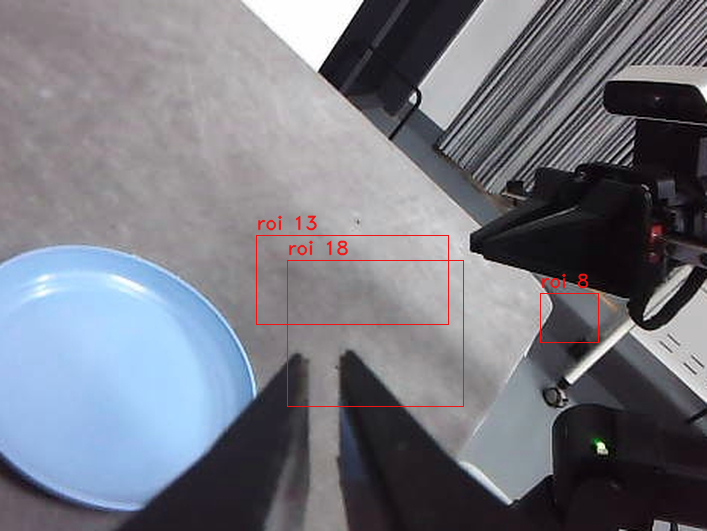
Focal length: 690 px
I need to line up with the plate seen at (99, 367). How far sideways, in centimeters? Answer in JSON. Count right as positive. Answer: {"right_cm": -15.0}
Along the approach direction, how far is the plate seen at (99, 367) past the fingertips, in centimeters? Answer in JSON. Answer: {"result_cm": 28.6}
